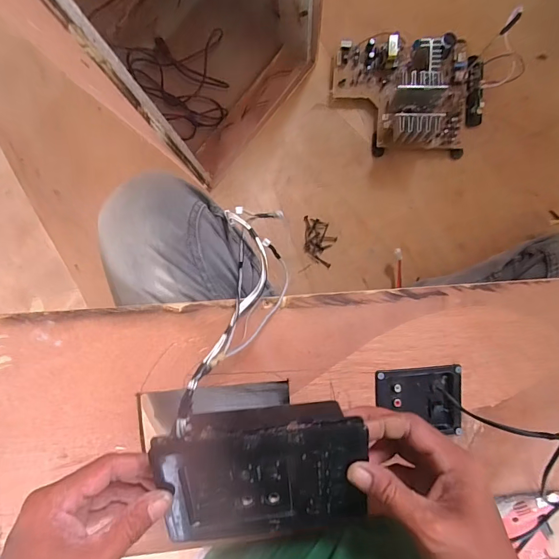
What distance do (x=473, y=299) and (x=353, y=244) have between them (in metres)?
0.223

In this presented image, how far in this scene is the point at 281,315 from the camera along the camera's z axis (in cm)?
38.5

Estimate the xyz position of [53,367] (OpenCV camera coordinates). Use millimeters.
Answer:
(-213, 83, 359)

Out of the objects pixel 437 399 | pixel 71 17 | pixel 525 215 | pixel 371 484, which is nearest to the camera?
pixel 71 17

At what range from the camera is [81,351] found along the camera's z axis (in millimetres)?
363

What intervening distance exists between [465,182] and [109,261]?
20.01 inches

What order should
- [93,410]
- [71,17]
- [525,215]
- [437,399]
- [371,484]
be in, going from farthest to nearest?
[525,215] → [437,399] → [93,410] → [371,484] → [71,17]

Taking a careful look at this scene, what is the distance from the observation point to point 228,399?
1.289ft

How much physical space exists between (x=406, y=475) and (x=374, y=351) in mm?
115

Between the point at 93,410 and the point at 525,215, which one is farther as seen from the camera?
the point at 525,215

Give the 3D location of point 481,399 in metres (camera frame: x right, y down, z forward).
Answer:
(0.219, 0.130, 0.413)

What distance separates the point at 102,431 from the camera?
0.371 metres

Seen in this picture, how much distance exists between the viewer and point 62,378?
0.363m

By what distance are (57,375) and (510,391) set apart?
469 mm

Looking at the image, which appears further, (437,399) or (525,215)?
(525,215)

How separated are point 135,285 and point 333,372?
21.6 cm

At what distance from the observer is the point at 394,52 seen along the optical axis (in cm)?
54.0

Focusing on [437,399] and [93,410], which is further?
[437,399]

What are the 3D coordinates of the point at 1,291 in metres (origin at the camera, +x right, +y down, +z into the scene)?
(-0.456, 0.020, 0.627)

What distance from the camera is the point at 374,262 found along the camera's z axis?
0.592 metres

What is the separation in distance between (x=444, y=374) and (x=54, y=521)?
367 mm

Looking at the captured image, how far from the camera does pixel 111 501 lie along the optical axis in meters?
0.319

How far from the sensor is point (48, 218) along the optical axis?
24.39 inches
